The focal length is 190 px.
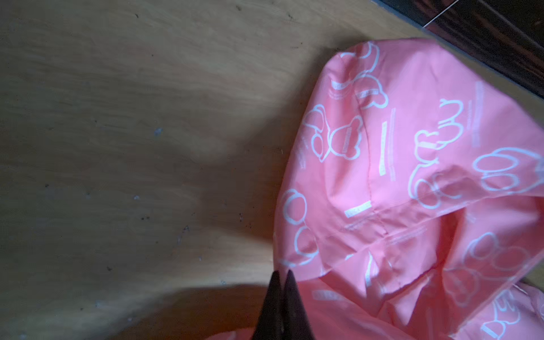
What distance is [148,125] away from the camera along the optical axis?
127 mm

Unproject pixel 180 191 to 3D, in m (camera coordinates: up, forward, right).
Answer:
(-0.013, 0.127, -0.063)

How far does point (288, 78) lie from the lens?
175mm

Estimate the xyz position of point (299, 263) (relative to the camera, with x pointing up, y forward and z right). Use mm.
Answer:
(-55, 119, 16)

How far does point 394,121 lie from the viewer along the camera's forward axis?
0.518ft

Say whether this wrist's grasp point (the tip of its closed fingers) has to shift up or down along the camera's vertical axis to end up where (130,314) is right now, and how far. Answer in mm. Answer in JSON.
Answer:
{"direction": "down", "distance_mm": 27}

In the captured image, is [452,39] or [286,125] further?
[452,39]

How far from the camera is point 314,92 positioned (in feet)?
0.517

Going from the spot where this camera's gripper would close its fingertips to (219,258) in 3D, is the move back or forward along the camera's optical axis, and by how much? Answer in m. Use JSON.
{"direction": "forward", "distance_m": 0.034}

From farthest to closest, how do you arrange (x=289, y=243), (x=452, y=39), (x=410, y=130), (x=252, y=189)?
1. (x=452, y=39)
2. (x=410, y=130)
3. (x=252, y=189)
4. (x=289, y=243)

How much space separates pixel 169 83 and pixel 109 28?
0.048 metres

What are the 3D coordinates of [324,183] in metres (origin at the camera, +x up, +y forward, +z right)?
(-0.010, 0.153, 0.041)

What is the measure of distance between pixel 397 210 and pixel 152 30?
0.249m

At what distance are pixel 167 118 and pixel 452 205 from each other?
260 millimetres

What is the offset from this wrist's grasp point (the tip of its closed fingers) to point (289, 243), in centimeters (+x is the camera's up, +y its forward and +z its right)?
(0.9, 2.0, 1.0)

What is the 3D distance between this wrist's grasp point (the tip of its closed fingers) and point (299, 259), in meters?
0.029

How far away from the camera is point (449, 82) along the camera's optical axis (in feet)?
0.538

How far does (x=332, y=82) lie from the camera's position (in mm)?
163

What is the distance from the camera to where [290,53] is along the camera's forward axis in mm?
181

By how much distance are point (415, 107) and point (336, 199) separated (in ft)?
0.328

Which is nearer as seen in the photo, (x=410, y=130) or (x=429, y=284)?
(x=410, y=130)

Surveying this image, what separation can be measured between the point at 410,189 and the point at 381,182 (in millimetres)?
39

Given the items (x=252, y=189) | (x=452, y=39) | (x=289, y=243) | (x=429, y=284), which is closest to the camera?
(x=289, y=243)

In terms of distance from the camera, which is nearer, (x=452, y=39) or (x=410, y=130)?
(x=410, y=130)

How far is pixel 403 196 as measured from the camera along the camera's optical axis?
7.17 inches

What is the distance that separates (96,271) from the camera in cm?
10.6

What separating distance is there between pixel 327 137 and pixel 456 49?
0.340m
